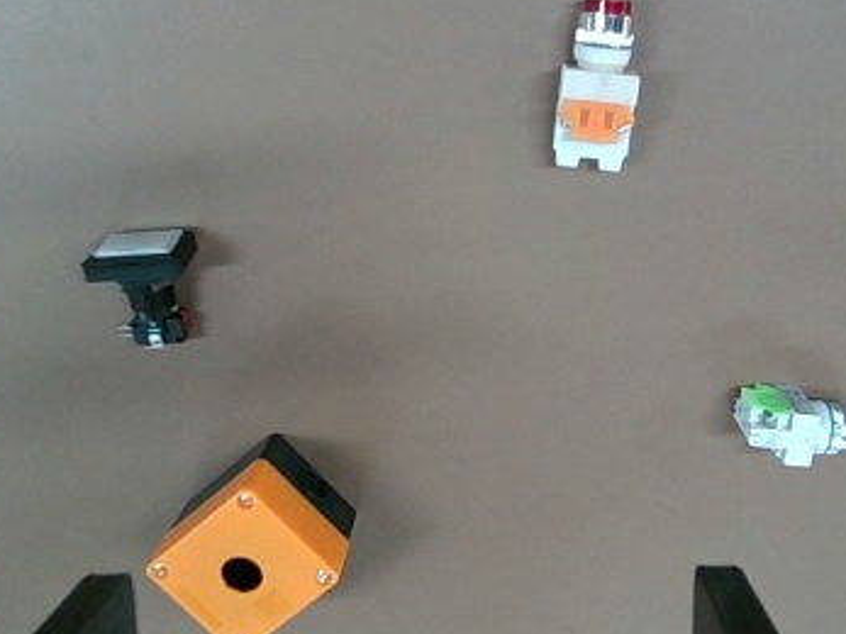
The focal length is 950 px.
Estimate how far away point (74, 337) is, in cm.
52.3
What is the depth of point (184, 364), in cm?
52.6
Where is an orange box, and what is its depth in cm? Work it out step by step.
Pixel: (249, 544)
Endpoints: (188, 613), (327, 483)
Apparent span = sqrt((327 - 188)**2 + (613 - 483)**2) = 190 px
True span ~ 9.7 cm
Depth = focal length * true span / apparent span = 950 * 9.7 / 190 = 48.5 cm
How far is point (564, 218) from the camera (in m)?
0.498
